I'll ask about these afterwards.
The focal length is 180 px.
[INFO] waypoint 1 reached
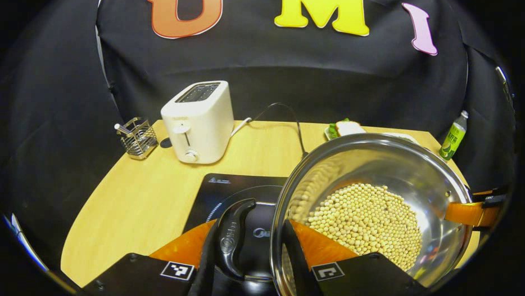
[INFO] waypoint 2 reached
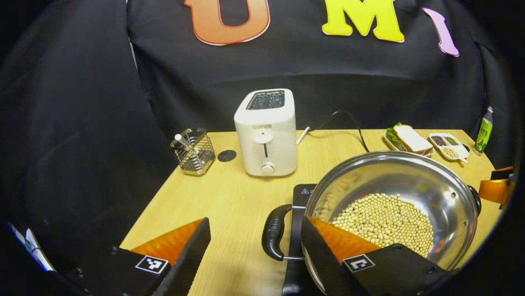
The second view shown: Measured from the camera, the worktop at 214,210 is 12.8 inches away.
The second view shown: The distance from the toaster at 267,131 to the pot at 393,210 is 10.5 inches.
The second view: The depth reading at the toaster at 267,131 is 12.7 inches.
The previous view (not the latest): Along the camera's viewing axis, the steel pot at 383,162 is 8.1 inches out.
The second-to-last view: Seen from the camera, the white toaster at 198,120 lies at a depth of 13.0 inches.
